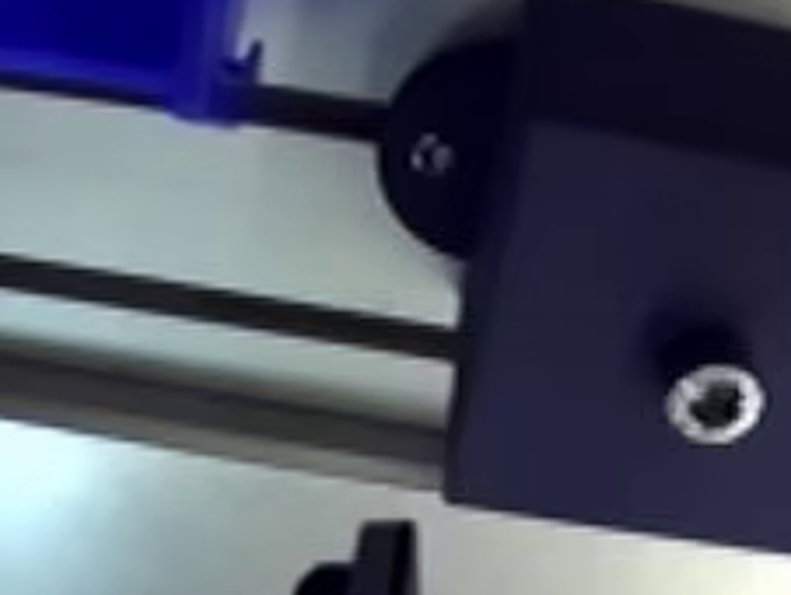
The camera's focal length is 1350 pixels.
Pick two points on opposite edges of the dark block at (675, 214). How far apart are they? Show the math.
Real size ≈ 9.8 cm
Endpoints: (614, 527), (716, 13)
Apparent size = √((716 - 614)² + (527 - 13)²) = 524 px
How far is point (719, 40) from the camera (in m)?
0.24
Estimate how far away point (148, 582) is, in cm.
32.6
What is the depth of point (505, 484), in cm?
23.2
